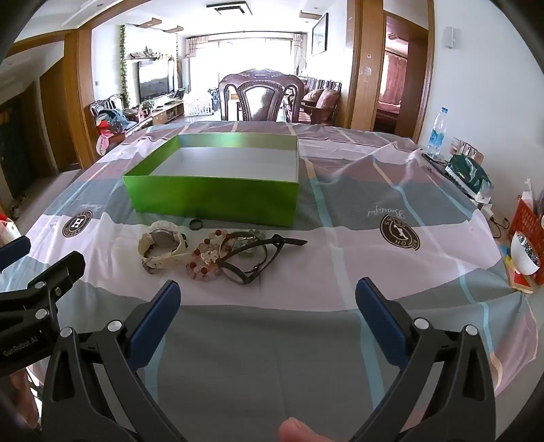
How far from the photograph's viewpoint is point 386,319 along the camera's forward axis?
0.069 meters

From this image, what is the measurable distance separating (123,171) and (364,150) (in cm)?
70.4

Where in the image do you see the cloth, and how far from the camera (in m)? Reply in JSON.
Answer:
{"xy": [272, 340], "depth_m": 0.176}

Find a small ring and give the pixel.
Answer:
[197, 225]

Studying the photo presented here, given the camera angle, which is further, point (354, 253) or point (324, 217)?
point (324, 217)

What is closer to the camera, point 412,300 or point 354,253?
point 412,300

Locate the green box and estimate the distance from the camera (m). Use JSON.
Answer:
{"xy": [210, 201], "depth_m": 0.284}

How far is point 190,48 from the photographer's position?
3.866m

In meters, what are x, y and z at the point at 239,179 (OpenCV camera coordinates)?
(-0.036, -0.052, 0.256)

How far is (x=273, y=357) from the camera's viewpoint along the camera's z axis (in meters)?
0.163

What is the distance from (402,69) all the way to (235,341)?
20.632ft

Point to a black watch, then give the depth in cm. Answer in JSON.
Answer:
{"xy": [252, 261], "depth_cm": 25.1}

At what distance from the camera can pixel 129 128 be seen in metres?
2.340

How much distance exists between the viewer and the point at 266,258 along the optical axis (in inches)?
10.08

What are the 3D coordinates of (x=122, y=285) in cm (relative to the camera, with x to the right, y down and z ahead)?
(-18.4, 8.1, 20.7)

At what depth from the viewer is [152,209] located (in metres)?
0.309

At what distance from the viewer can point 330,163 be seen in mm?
480

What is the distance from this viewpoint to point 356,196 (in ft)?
1.214

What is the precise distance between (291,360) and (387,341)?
0.423 feet

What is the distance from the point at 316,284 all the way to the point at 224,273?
0.352ft

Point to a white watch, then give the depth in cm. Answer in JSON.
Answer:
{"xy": [164, 246], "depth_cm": 25.9}

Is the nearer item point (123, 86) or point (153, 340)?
point (153, 340)
